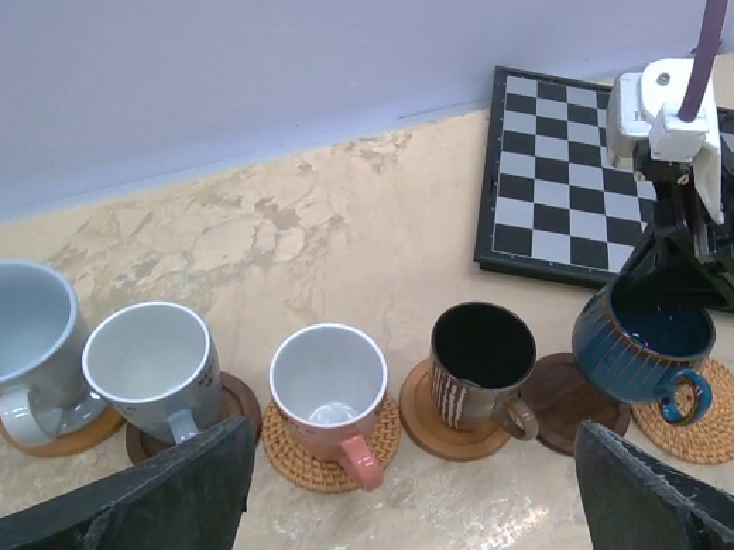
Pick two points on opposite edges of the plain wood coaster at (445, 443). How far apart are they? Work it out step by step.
Physical size ≈ 8.1 cm
Edge pixels: (402, 385), (483, 457)
Size in the image = √((483 − 402)² + (457 − 385)²) = 108 px
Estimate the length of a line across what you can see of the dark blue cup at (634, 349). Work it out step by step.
Physical size ≈ 8.1 cm
Edge pixels: (573, 329), (695, 369)
Size in the image = √((695 − 573)² + (369 − 329)²) = 128 px
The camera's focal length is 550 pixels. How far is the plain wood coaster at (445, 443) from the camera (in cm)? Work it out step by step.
Distance from the camera = focal length × physical size / size in the image = 550 × 8.1 / 108 = 41.2 cm
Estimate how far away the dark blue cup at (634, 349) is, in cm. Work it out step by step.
Distance from the camera = focal length × physical size / size in the image = 550 × 8.1 / 128 = 34.8 cm
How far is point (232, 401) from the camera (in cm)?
39.7
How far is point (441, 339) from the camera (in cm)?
35.9
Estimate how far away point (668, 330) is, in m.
0.372
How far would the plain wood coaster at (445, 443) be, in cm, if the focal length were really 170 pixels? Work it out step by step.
Distance from the camera = focal length × physical size / size in the image = 170 × 8.1 / 108 = 12.8 cm
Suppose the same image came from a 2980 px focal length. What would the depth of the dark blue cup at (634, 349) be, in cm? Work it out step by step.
Distance from the camera = focal length × physical size / size in the image = 2980 × 8.1 / 128 = 188.6 cm
